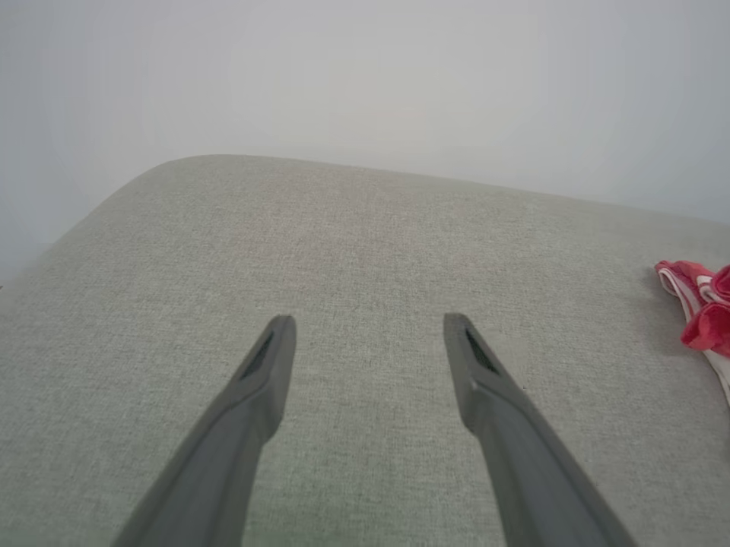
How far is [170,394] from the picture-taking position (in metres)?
0.199

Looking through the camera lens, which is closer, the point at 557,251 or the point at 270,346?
the point at 270,346

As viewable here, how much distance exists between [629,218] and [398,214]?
0.227 metres

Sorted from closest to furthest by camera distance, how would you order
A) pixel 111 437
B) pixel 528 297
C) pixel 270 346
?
pixel 270 346, pixel 111 437, pixel 528 297

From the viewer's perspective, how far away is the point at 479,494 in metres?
0.174

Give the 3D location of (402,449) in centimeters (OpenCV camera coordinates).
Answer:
(1.8, 8.8, 18.5)

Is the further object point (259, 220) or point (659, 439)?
point (259, 220)

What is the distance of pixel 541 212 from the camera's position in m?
0.346

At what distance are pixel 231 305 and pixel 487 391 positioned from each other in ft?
0.658

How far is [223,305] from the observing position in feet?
0.806

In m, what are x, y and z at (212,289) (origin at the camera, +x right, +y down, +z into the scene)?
(-0.105, 0.011, 0.256)

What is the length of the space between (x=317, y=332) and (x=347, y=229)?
0.361 feet

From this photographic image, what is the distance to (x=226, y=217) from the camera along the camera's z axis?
324 mm

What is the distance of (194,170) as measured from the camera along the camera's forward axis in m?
0.398

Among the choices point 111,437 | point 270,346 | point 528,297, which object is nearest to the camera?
point 270,346

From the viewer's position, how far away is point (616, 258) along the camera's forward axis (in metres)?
0.295

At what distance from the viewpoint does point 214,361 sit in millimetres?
215

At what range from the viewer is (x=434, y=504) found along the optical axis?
170mm

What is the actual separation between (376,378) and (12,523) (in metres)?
0.174

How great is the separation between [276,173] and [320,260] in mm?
157

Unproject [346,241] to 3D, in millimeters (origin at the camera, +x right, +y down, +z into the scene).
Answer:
(-16, -26, 300)

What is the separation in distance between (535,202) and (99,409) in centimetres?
37.6

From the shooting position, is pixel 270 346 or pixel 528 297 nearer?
pixel 270 346
